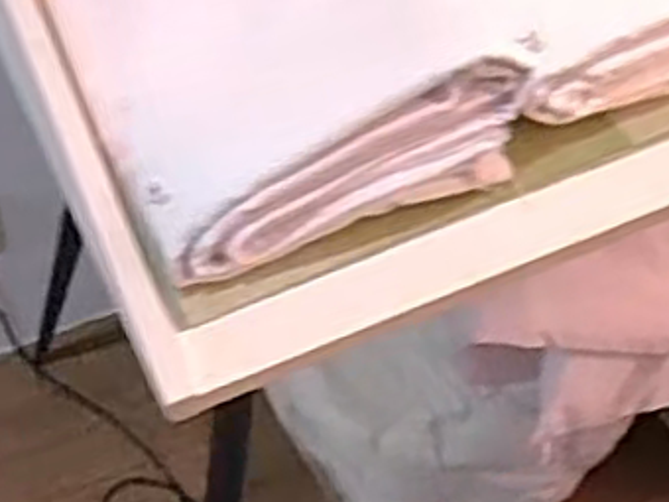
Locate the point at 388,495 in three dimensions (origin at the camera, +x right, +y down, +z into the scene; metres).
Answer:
(0.058, 0.262, 1.296)

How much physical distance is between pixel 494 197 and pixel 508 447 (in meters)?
0.54

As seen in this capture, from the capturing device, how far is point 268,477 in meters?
1.36

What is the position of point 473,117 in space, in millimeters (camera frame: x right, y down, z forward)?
(80, -77, 684)

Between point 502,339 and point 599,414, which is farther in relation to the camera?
point 599,414

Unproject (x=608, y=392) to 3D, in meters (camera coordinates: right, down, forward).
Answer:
(0.233, 0.120, 1.017)

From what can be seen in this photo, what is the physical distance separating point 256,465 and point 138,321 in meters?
0.74

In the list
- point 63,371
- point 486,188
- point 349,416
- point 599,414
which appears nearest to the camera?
point 486,188

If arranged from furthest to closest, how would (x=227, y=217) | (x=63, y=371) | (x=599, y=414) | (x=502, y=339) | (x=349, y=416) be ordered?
(x=63, y=371)
(x=349, y=416)
(x=599, y=414)
(x=502, y=339)
(x=227, y=217)

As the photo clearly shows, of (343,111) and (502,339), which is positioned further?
(502,339)

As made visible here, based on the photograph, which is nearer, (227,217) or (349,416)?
(227,217)

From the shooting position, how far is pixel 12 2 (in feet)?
2.25

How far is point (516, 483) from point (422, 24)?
0.63 metres

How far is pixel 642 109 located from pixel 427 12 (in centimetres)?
15.7

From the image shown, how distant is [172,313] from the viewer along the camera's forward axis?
66.1 cm

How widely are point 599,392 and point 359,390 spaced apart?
0.30 m

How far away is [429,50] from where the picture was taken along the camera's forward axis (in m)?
0.72

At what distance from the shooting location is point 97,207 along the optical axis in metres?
0.66

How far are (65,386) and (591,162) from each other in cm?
89.5

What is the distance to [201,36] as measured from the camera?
745 mm

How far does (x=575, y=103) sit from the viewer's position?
73.1cm

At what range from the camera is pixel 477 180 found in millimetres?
713

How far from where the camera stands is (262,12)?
75.2 centimetres
